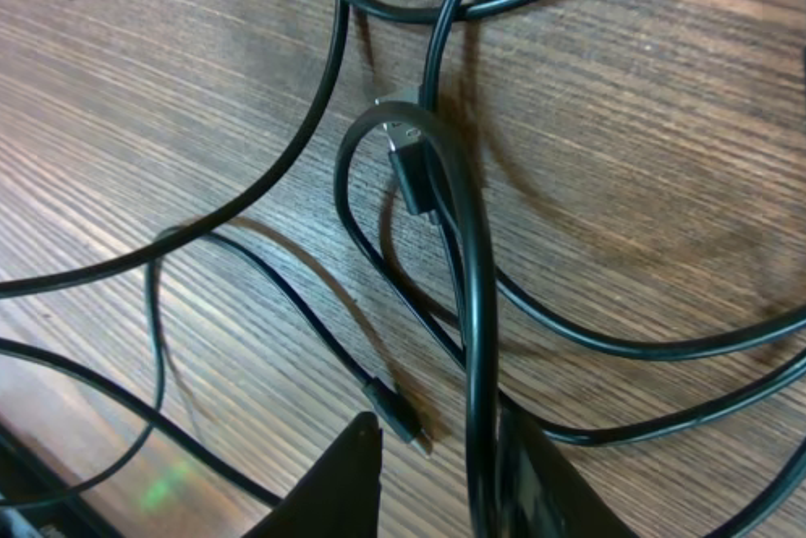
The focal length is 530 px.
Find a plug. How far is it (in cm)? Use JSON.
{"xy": [392, 407], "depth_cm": 15.8}
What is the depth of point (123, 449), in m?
0.275
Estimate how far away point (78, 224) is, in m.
0.223
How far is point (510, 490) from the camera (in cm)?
8.6
